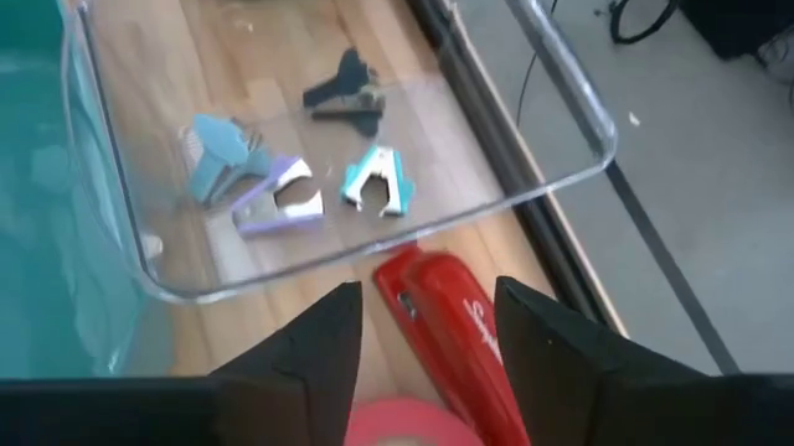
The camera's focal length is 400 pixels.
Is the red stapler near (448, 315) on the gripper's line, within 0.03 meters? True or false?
False.
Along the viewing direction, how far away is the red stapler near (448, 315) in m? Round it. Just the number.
0.20
